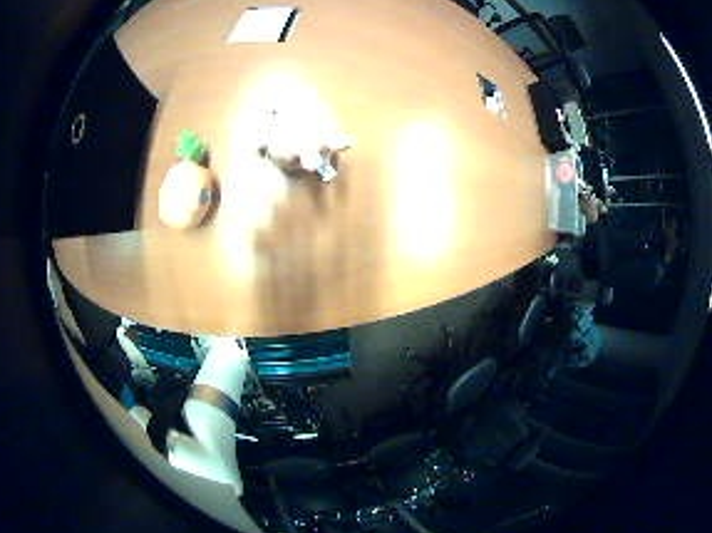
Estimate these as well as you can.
Input: Given 20 centimeters, is the point at (430, 149) nearer the camera than that? Write 1 for yes and 0 for no.
Output: 0
Input: From the viewpoint of this shot, is the point at (542, 177) under 30 centimeters away? Write 1 for yes and 0 for no.
Output: 0
Input: Please tell me the depth of the round orange-brown wooden table at pixel (370, 268) as seen from the camera.
Output: 38.0 centimeters
Input: Work out how far the point at (460, 301) is from the camera's viewpoint.
Output: 152.4 centimeters
Input: Now determine: the point at (418, 276) or the point at (331, 236), which is farther from the camera?
Output: the point at (418, 276)
Input: How far apart, point to point, are the point at (415, 88) and the round orange-brown wooden table at pixel (370, 268)?
Output: 45.3 centimeters
Input: Depth of the point at (415, 88) from the viewer?
Output: 30.2 centimeters
